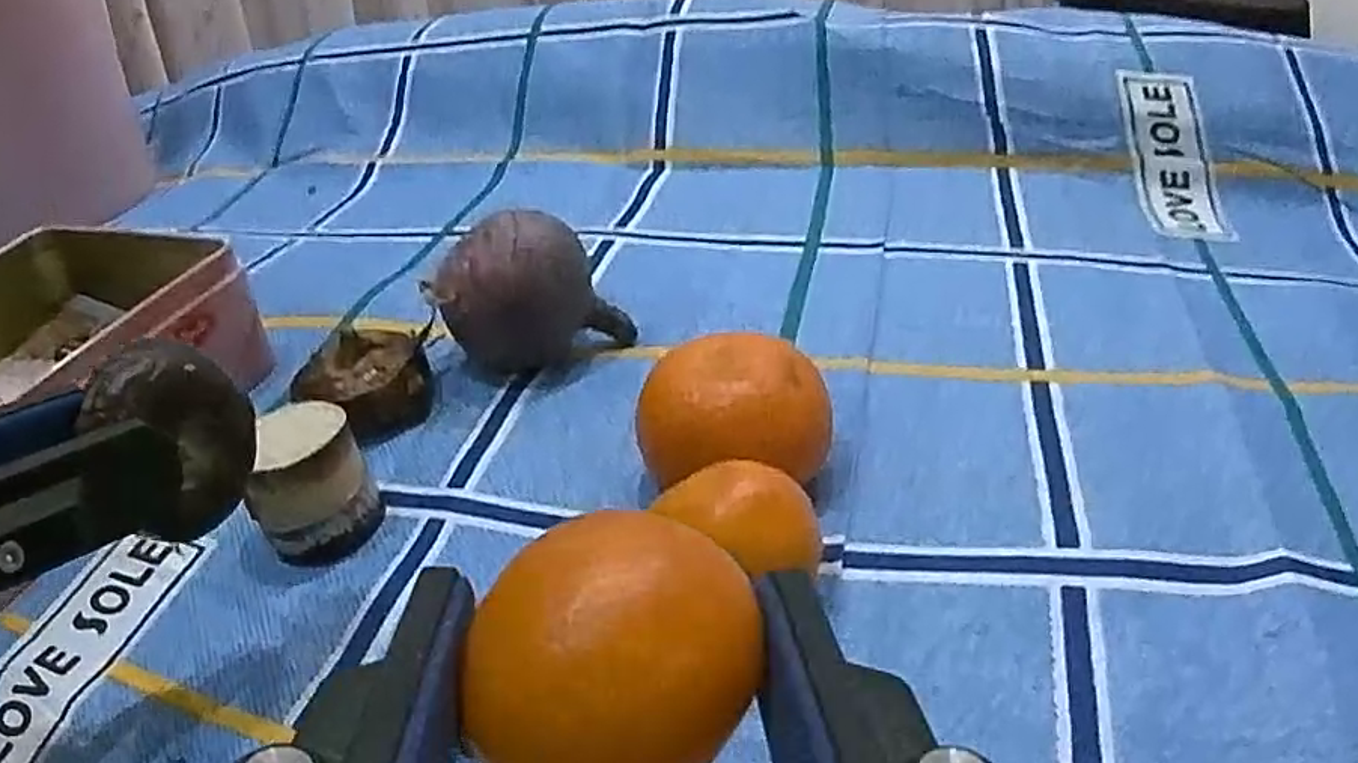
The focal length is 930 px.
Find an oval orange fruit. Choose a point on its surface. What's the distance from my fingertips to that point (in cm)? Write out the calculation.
Where the fingertips would meet: at (612, 608), depth ≈ 12.9 cm
Oval orange fruit: at (615, 646), depth ≈ 9.7 cm
Forward = object depth - fingertip depth = 9.7 - 12.9 = -3.2 cm
Right of the fingertips ≈ 0.0 cm
Down from the fingertips ≈ -0.5 cm
Total distance = sqrt(forward^2 + right^2 + down^2) = sqrt((-3.2)^2 + 0.0^2 + (-0.5)^2) = 3.2 cm
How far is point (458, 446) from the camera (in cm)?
25.6
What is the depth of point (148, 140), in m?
0.583
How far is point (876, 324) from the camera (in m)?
0.279
